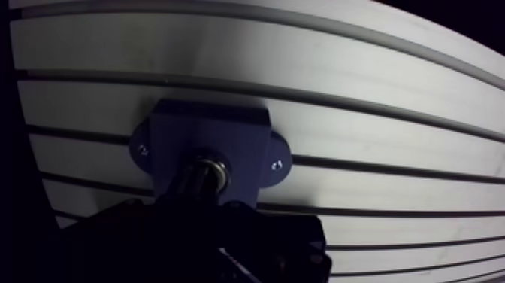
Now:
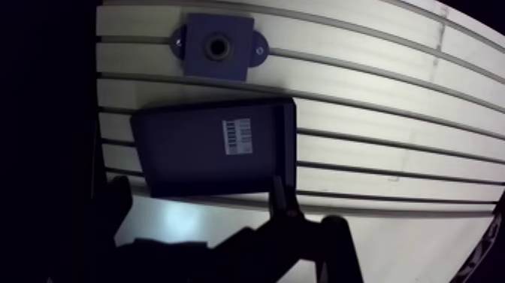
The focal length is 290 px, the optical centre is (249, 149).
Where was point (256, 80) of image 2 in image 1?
[271, 197]
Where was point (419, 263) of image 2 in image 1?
out of view
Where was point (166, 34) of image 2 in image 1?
[124, 131]
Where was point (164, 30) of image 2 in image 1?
[121, 123]
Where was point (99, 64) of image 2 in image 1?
[39, 163]
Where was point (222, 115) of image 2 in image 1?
[217, 238]
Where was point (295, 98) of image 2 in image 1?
[323, 216]
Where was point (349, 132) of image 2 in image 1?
[385, 242]
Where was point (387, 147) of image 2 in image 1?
[425, 248]
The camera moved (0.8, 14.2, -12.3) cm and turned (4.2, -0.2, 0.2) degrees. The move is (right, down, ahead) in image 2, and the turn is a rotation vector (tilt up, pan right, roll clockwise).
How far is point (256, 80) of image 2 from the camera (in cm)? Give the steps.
In image 1: (271, 197)
Lens distortion: small
With the camera's turn undone = (271, 197) rotated by (-4.2, 0.2, -0.2) degrees = (273, 219)
Shift in y = 219 - 80 = 139 px
Pixels from centre = 219 - 149 = 70 px
Depth = (focal length * move down - pixels from centre * move ahead) / shift = (290 * 14.2 - 70 * (-12.3)) / 139 = (4118 - (-861)) / 139 = 4979 / 139 = 35.8 cm
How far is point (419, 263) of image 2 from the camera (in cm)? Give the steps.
In image 1: out of view, so can't triangulate
Depth by eye ~ 51.3 cm
